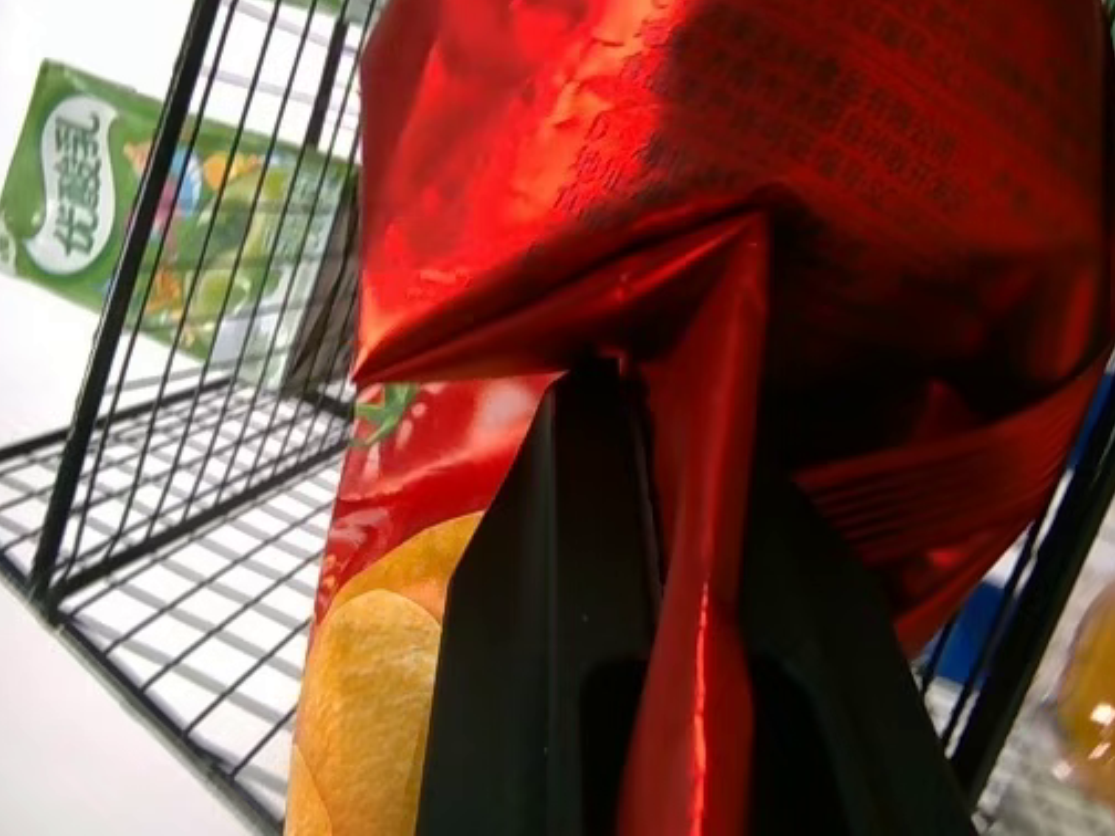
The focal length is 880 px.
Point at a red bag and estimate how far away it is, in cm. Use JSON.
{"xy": [744, 89], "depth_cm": 7.3}
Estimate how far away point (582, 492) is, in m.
0.074
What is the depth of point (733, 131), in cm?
7.3
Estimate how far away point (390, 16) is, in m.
0.104
